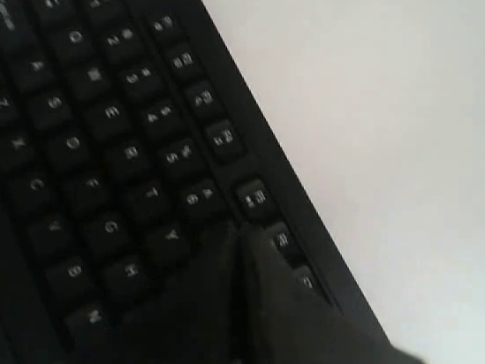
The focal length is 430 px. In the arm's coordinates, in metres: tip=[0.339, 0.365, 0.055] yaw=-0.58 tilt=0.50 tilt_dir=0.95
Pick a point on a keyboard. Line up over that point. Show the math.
Keyboard: at (83, 139)
Where the gripper would land: (230, 261)
Error right in the picture: about -0.059 m
Error up in the picture: about 0.046 m
Picture right, in the arm's axes = (cos(yaw), sin(yaw)) = (cos(-0.58), sin(-0.58)) = (0.836, -0.548)
Picture up, in the arm's axes = (-sin(yaw), cos(yaw)) = (0.548, 0.836)
Move = error right * picture right + error up * picture up = -0.059 * (0.836, -0.548) + 0.046 * (0.548, 0.836) = (-0.024, 0.071) m
Goal = tip + move = (0.339, 0.365) + (-0.024, 0.071) = (0.315, 0.436) m
Length of the move = sqrt((-0.024)^2 + 0.071^2) = 0.075 m
Lined up already (within 0.02 m)? 0.075 >= 0.02, so no
